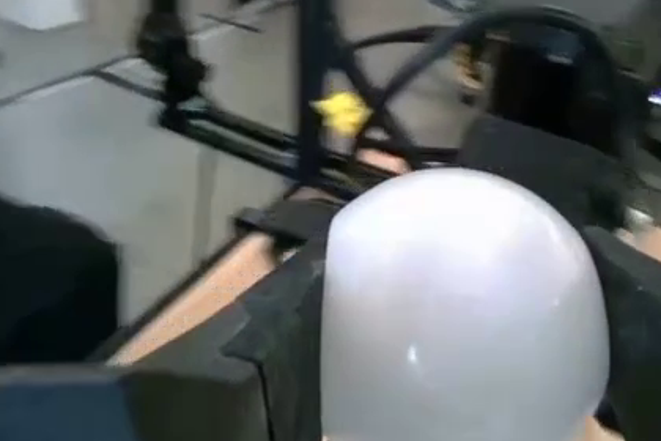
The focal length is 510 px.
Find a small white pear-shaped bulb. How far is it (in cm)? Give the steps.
Location: (466, 328)
Opposite edges: (323, 311), (603, 311)
Apparent size = 603 - 323 = 280 px
Actual size ~ 5.0 cm
Distance from the camera = focal length * actual size / apparent size = 510 * 5.0 / 280 = 9.1 cm
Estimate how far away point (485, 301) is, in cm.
8.5
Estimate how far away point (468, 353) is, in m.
0.08
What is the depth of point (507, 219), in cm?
9.3
